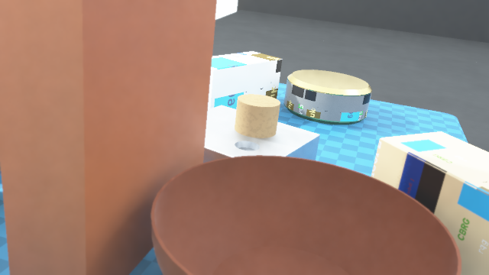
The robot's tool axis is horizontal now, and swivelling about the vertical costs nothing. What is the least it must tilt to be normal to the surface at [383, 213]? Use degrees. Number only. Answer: 20
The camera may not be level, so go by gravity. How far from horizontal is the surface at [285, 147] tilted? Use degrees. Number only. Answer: 0
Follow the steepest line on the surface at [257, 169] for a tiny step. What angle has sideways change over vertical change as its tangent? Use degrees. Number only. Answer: 10
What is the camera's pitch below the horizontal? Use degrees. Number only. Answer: 21
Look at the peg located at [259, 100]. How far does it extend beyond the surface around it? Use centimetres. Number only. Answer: 2
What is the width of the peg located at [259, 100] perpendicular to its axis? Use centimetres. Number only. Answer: 3
